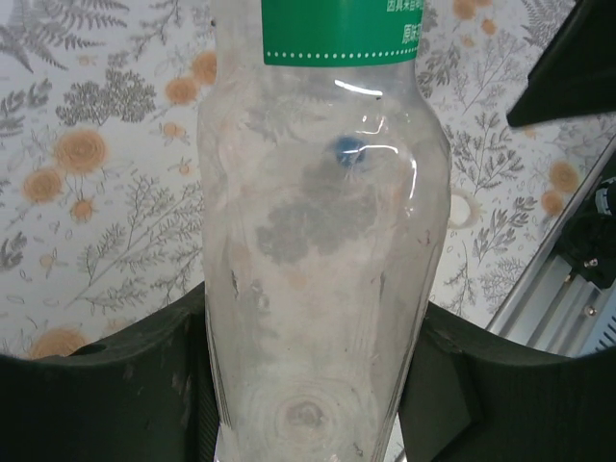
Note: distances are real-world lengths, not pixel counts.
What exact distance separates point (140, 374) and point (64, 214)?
301mm

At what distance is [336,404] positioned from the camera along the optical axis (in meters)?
0.10

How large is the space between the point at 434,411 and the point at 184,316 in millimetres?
63

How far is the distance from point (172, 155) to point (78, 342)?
17.3cm

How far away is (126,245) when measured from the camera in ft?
1.03

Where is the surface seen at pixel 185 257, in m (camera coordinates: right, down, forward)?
(-0.102, 0.022, 0.322)

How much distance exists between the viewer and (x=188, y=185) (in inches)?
13.33

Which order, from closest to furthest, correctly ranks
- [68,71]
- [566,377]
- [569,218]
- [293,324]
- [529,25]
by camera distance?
[566,377], [293,324], [68,71], [569,218], [529,25]

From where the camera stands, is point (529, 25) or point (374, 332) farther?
point (529, 25)

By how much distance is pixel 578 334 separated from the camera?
1.260 ft

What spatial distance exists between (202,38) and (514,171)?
1.200 ft

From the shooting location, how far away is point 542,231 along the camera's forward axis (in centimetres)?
40.8

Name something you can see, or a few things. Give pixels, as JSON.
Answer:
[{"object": "bottle", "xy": [322, 241]}]

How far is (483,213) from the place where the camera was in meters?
0.40

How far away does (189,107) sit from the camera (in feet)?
1.18

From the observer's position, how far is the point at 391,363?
9.7 centimetres

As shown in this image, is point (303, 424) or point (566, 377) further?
point (303, 424)

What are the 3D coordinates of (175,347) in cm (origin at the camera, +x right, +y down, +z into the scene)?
(-2.8, 2.5, 8.2)
